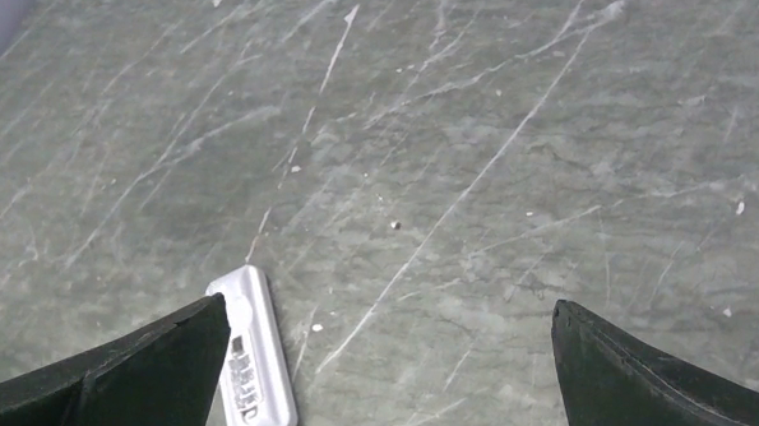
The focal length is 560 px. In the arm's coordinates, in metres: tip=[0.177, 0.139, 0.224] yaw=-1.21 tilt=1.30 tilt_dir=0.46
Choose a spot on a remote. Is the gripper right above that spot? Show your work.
Remote: at (253, 383)
Going straight down, the gripper lands at: (523, 407)
Error right in the picture ≈ -0.178 m
Error up in the picture ≈ 0.019 m
Picture right, in the arm's axes = (cos(yaw), sin(yaw)) = (cos(-1.21), sin(-1.21)) = (0.353, -0.936)
Picture up, in the arm's axes = (-sin(yaw), cos(yaw)) = (0.936, 0.353)
Move = error right × picture right + error up × picture up = -0.178 × (0.353, -0.936) + 0.019 × (0.936, 0.353) = (-0.045, 0.173) m
Target = tip + move = (0.177, 0.139) + (-0.045, 0.173) = (0.132, 0.312) m
Distance to move = √((-0.045)² + 0.173²) = 0.179 m
Lined up (within 0.02 m)? 0.179 ≥ 0.02, so no
